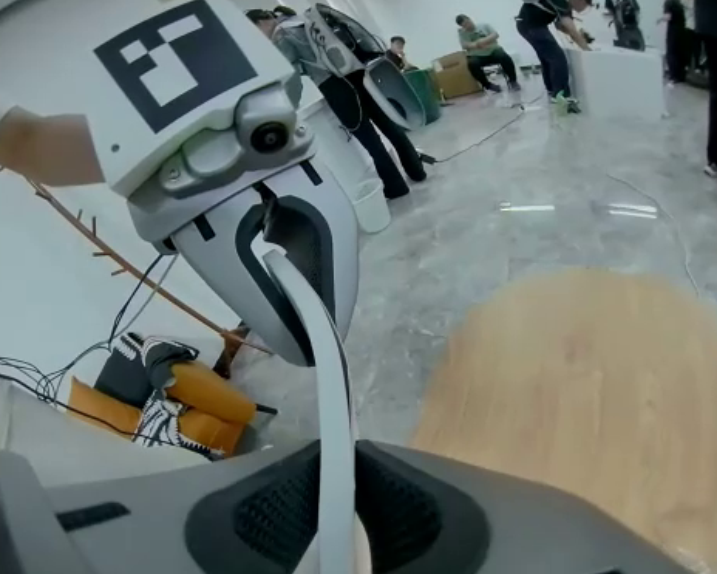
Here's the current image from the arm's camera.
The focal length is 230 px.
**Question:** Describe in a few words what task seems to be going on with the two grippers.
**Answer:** Handling a white strip with two grippers

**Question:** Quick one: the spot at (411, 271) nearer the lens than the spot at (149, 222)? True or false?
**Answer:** False

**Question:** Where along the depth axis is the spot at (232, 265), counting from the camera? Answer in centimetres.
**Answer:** Approximately 10.4 centimetres

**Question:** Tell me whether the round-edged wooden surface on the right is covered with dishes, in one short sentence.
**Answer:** No, the wooden surface is bare.

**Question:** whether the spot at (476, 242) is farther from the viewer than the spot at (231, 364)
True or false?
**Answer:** False

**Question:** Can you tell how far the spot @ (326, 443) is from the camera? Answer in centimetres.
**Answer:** Approximately 7.6 centimetres

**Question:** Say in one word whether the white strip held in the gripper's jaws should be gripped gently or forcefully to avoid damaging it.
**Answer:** Gently

